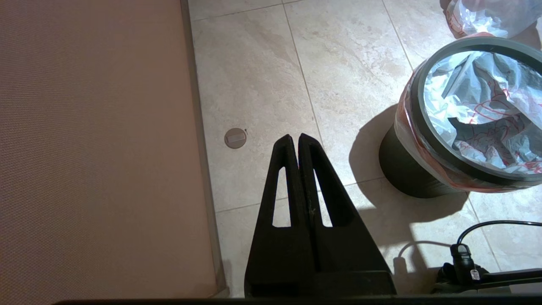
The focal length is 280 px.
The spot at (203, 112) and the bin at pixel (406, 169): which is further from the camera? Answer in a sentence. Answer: Between the spot at (203, 112) and the bin at pixel (406, 169), the one lying at greater depth is the spot at (203, 112).
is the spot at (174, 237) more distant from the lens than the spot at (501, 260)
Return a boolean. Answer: false
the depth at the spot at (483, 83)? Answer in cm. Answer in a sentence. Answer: The spot at (483, 83) has a depth from the camera of 49.3 centimetres.
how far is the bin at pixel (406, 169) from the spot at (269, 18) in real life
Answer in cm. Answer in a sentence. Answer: A straight line from the spot at (269, 18) to the bin at pixel (406, 169) would be 60.0 centimetres long.
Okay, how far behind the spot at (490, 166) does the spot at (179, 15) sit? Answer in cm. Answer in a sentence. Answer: Relative to the spot at (490, 166), the spot at (179, 15) is further back by 35.5 centimetres.
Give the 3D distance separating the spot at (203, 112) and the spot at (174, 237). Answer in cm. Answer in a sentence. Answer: The Euclidean distance from the spot at (203, 112) to the spot at (174, 237) measures 41.8 centimetres.
